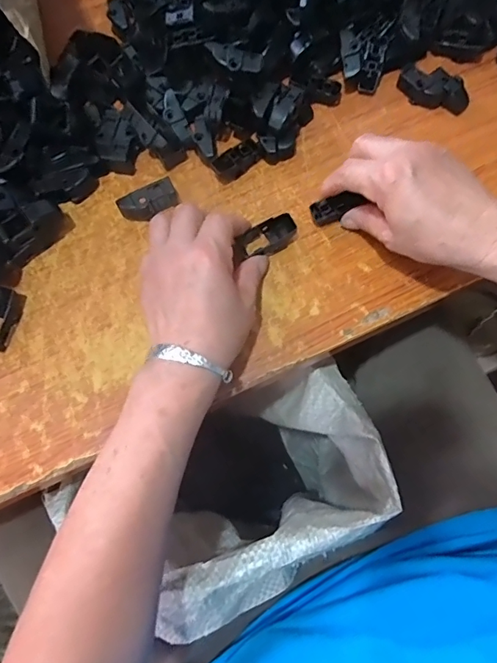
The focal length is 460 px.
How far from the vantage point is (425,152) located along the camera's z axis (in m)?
0.310

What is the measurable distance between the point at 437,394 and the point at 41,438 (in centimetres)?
35.2

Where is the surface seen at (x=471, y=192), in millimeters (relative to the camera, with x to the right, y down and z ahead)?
(148, -92, 305)

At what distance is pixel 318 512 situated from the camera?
0.367 m

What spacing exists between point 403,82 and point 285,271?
21.6 centimetres

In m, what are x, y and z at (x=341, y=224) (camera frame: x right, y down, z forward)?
(0.079, -0.090, 0.388)

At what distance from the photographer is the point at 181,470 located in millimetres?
289

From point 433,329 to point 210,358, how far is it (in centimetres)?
27.6

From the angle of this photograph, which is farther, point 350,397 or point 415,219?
point 350,397

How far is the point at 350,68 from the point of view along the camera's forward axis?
410 millimetres

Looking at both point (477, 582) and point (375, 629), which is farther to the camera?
point (477, 582)

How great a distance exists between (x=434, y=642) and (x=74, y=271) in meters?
0.363

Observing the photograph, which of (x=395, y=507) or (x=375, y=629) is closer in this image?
(x=375, y=629)

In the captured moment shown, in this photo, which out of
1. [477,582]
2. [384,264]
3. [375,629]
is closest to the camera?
[375,629]

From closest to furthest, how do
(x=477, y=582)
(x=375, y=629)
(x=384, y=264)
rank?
(x=375, y=629) < (x=477, y=582) < (x=384, y=264)

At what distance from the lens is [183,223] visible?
339 millimetres

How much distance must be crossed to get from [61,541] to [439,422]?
0.334 metres

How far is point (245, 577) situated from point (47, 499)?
199 millimetres

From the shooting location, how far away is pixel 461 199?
301 millimetres

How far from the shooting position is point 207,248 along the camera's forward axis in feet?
1.025

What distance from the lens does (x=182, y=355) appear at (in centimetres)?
30.1

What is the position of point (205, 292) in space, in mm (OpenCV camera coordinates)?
(-29, -26, 306)

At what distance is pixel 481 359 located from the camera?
960 mm
